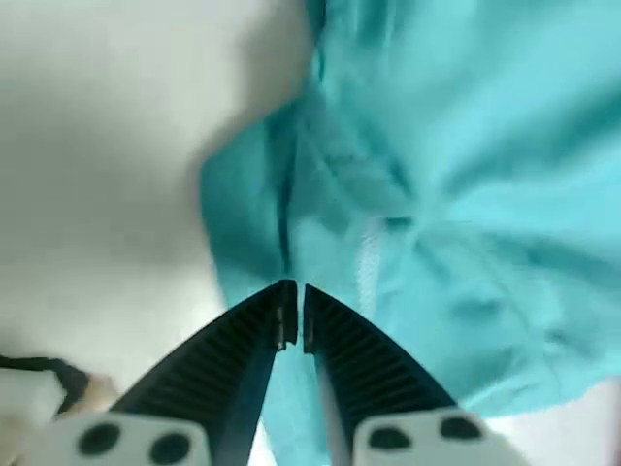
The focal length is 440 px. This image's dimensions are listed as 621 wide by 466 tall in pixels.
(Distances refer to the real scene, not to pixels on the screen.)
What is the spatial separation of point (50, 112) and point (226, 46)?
48 mm

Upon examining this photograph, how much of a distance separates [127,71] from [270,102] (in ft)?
0.12

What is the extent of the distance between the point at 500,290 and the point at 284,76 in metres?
0.10

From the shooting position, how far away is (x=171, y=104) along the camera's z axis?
0.12m

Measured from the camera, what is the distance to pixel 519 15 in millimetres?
125

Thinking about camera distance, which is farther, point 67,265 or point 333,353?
point 67,265

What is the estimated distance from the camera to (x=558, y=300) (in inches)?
6.10

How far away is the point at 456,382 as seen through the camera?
6.11 inches

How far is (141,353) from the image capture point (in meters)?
0.14

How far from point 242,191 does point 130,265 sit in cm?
3.9

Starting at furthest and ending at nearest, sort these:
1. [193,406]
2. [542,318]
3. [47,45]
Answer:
1. [542,318]
2. [47,45]
3. [193,406]

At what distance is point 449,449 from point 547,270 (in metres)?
0.10

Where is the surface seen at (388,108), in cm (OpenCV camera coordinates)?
(2.0, -3.6, 12.6)

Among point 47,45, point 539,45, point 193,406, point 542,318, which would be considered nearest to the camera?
point 193,406

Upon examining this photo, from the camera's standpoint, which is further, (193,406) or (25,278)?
(25,278)

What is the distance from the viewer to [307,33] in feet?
0.39

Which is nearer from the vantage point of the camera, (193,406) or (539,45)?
(193,406)

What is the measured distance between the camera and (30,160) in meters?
0.12

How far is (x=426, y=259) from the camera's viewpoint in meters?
0.14

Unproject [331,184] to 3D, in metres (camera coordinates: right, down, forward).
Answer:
(0.003, -0.014, 0.128)

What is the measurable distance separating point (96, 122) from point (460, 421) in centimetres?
11.1

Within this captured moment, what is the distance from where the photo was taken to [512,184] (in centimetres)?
13.8

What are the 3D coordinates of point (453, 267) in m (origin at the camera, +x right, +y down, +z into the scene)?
(0.044, 0.011, 0.145)
